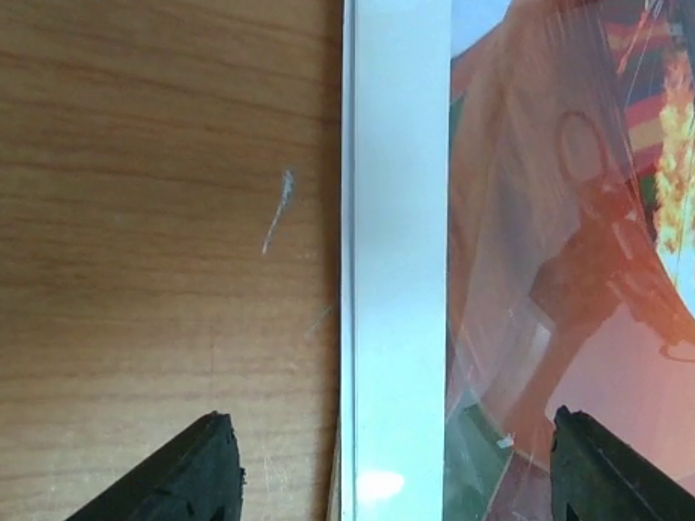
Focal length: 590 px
Report the point-to-point distance between the surface at (x=77, y=441) and the surface at (x=336, y=399). Round it. Roughly 6 centimetres.
Report the point-to-point distance between the surface at (x=559, y=340) and the surface at (x=83, y=376). Round it. Roughly 12 centimetres.
Report the point-to-point distance between the surface at (x=92, y=136) and the surface at (x=55, y=431). Round it. Roughly 6 centimetres.
From where this photo was taken, how far away is the surface at (x=77, y=441)? Round it. The surface at (x=77, y=441) sits about 13 centimetres away.
At what distance from the camera does the surface at (x=55, y=431) appear? Round it. The camera is 12 centimetres from the surface at (x=55, y=431).
Estimate depth: the surface at (x=14, y=94). Round it. 11 centimetres, roughly.
Work out how far the surface at (x=92, y=136) is from the camera's viewpoint. Round it. Close to 12 centimetres.
Which has more distance from the camera: the surface at (x=83, y=376) or the surface at (x=336, y=399)? Farther: the surface at (x=336, y=399)
